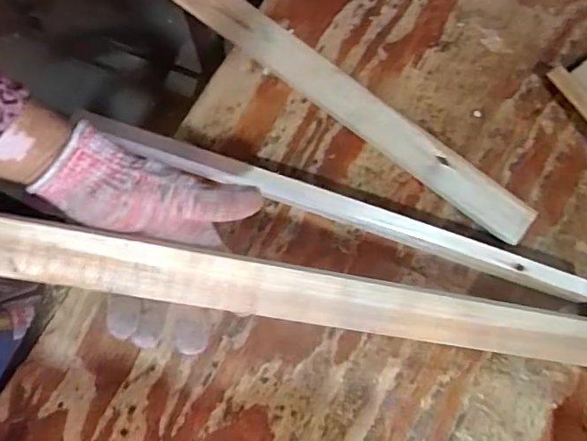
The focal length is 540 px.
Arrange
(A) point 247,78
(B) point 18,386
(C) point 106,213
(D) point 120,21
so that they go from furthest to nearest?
1. (D) point 120,21
2. (A) point 247,78
3. (B) point 18,386
4. (C) point 106,213

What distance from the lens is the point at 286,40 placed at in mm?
538

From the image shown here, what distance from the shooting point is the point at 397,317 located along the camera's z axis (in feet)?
1.403

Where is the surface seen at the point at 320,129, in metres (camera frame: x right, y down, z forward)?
(0.027, -0.090, 0.537)

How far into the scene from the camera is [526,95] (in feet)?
1.805

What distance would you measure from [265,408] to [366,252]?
16.8cm

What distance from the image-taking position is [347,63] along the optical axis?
546mm

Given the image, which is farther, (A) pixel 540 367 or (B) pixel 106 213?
(A) pixel 540 367

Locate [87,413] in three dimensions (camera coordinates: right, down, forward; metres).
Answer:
(-0.182, 0.169, 0.476)

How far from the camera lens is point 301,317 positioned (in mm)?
413

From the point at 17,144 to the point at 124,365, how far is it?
22.9 cm

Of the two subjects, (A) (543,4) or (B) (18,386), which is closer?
(B) (18,386)

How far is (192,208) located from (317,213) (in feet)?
0.553

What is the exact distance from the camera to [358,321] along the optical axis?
0.421 m

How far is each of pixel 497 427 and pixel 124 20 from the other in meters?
1.148

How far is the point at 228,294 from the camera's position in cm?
39.6

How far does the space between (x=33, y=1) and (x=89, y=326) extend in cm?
99.7

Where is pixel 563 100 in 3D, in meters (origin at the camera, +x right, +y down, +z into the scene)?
(0.271, -0.120, 0.547)

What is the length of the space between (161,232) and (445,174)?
0.895 feet

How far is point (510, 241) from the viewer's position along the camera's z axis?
504 millimetres

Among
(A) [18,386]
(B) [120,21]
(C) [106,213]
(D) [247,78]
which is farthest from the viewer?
(B) [120,21]

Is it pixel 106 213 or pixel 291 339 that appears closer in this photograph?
pixel 106 213

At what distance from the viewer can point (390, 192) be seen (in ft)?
1.721
